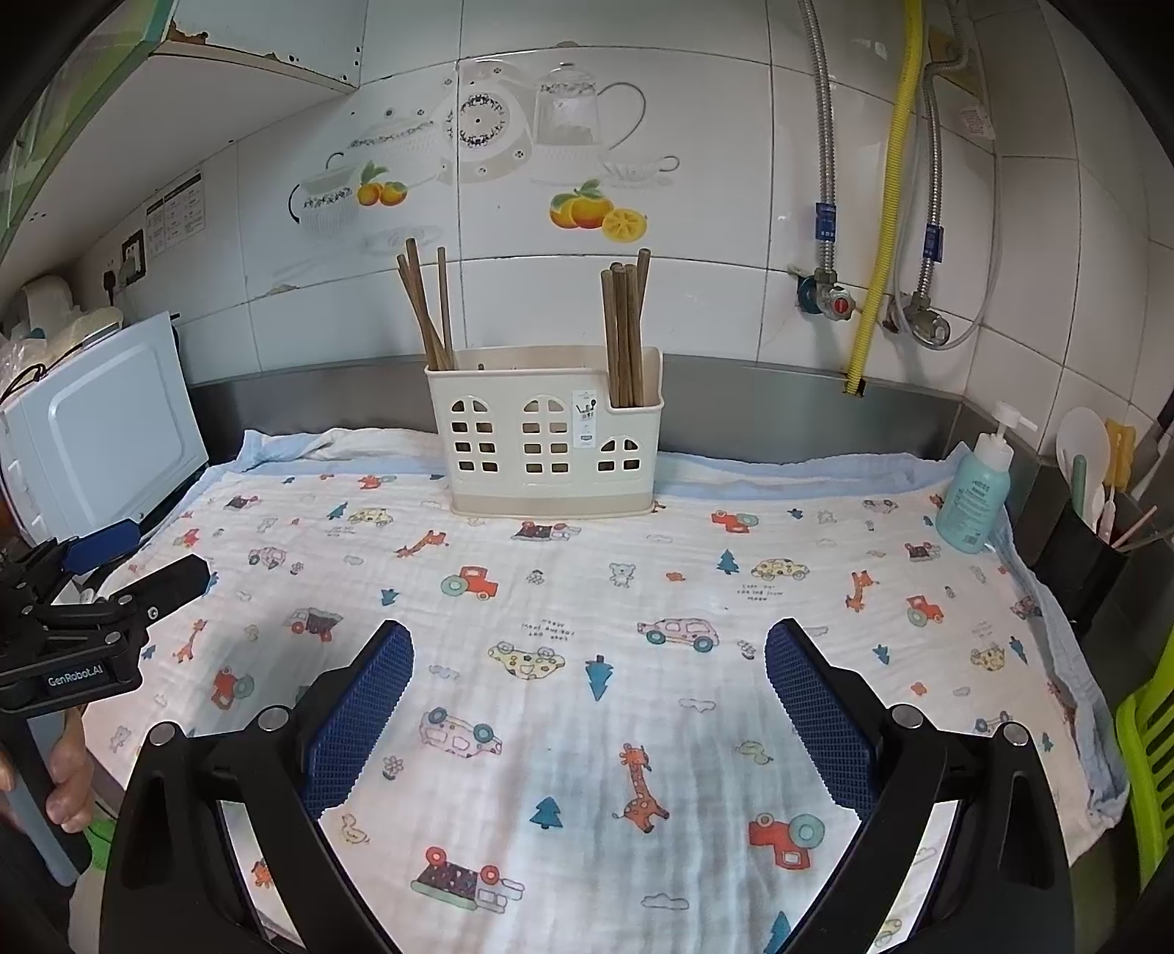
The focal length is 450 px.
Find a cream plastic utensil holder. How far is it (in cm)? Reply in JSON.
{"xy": [536, 439], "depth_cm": 36.8}
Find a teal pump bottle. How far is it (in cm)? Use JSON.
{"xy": [972, 478], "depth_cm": 33.5}
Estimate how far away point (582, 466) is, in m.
0.39
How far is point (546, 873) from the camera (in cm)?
16.5
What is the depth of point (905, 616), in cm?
29.4
